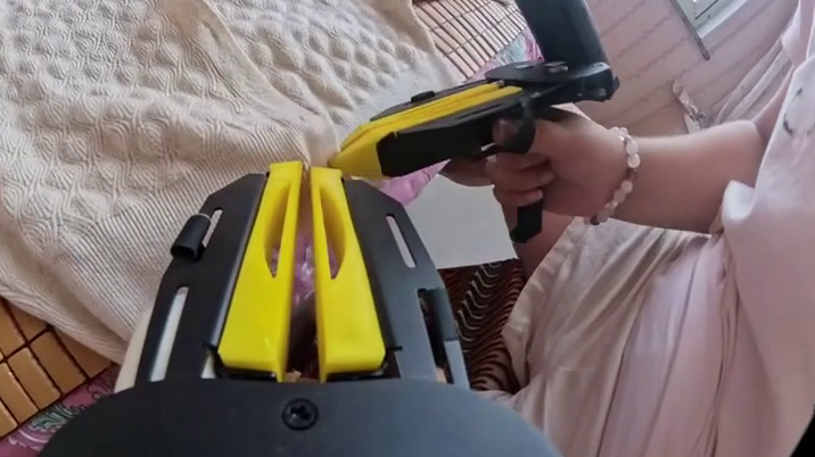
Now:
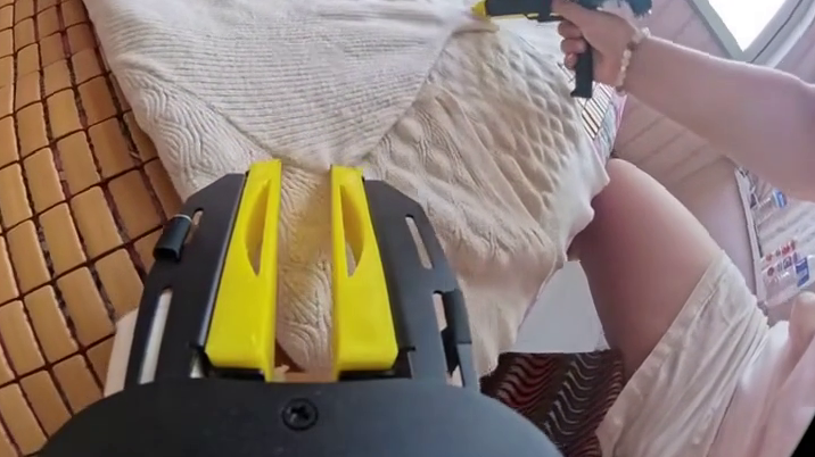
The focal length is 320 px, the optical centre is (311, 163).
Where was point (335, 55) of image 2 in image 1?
out of view
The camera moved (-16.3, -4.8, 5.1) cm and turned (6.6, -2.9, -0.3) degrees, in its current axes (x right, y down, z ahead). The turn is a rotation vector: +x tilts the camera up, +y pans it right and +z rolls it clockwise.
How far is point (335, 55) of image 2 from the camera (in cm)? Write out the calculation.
Same point in image 1: out of view, so can't triangulate
Estimated depth ≈ 24.2 cm
